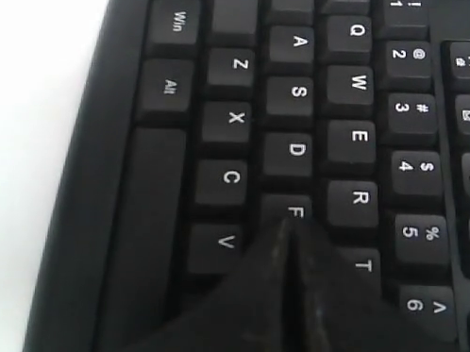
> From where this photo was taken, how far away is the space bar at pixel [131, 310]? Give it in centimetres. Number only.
12.3
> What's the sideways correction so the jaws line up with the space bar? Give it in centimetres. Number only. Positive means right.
-4.2
